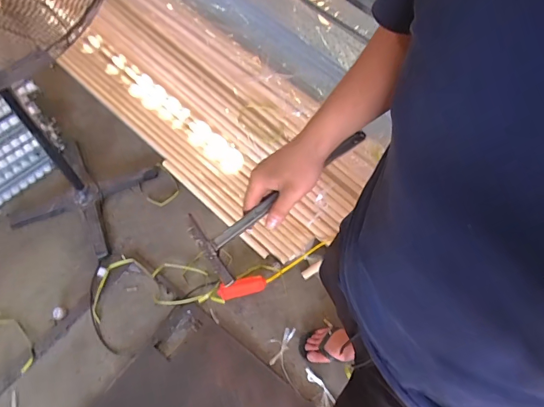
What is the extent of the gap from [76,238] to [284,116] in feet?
3.00

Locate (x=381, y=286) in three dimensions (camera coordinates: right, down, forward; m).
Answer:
(0.110, 0.083, 0.389)

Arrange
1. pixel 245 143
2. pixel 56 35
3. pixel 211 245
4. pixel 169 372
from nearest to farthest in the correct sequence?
1. pixel 211 245
2. pixel 56 35
3. pixel 169 372
4. pixel 245 143

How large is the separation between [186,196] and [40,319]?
658 mm

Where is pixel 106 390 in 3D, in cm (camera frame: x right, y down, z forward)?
(-51.8, 58.7, 119.3)

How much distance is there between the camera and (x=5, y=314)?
1295mm

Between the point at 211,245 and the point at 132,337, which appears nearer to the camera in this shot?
the point at 211,245

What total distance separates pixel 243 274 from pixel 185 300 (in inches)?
8.73

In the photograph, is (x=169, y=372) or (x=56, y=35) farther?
(x=169, y=372)

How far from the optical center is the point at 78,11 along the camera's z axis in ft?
3.23

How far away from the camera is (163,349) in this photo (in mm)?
1260

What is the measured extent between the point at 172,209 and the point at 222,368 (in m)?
0.62

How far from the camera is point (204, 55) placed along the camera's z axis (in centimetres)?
168.0

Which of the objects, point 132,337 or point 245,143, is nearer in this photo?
point 132,337

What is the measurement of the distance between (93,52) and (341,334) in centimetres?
178.5

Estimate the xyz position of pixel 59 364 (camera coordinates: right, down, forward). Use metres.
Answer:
(-0.683, 0.518, 1.221)

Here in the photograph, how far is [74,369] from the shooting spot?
3.987 feet

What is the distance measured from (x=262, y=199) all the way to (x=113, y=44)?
1.61 m

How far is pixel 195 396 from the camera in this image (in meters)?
1.17

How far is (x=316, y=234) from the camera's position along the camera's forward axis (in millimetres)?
1416

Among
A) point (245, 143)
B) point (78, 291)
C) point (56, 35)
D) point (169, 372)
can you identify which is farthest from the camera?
point (245, 143)

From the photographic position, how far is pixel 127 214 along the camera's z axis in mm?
1457

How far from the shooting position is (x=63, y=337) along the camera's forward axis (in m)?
1.26
